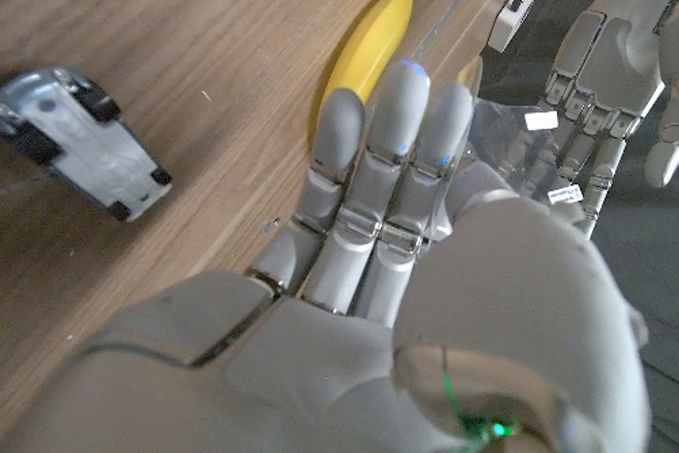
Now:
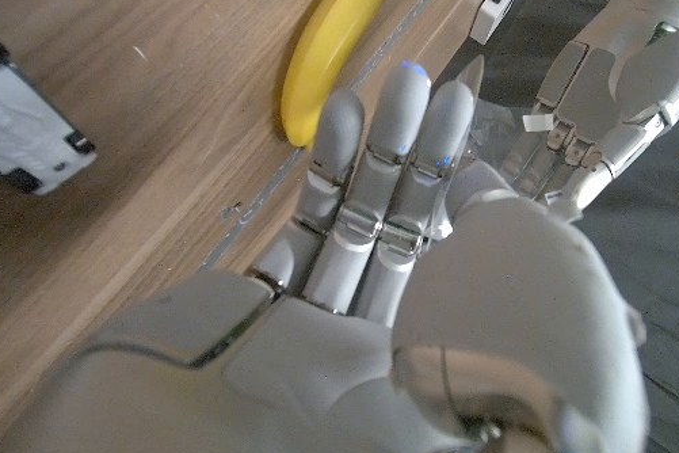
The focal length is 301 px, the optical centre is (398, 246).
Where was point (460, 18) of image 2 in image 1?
[478, 28]
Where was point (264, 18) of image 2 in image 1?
[305, 53]
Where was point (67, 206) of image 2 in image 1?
[144, 229]
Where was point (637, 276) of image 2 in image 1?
[668, 280]
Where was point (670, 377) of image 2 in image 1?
out of view
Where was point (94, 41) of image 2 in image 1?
[173, 90]
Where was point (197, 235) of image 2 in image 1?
[241, 249]
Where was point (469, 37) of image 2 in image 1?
[487, 45]
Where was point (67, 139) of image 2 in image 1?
[152, 174]
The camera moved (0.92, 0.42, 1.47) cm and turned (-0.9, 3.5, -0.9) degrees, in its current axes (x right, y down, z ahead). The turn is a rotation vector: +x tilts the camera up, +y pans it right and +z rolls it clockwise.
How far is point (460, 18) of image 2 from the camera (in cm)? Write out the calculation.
Match in image 1: (478, 28)
Lens distortion: small, but non-square pixels can throw off triangulation
Depth by eye ≈ 60.8 cm
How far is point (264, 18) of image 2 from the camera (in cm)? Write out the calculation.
Match in image 1: (305, 53)
Lens distortion: small, but non-square pixels can throw off triangulation
Depth by eye ≈ 20.0 cm
